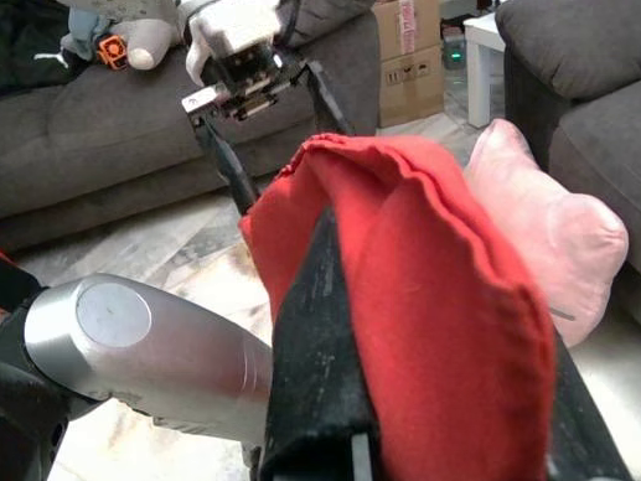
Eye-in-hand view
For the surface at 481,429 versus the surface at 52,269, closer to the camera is the surface at 481,429.
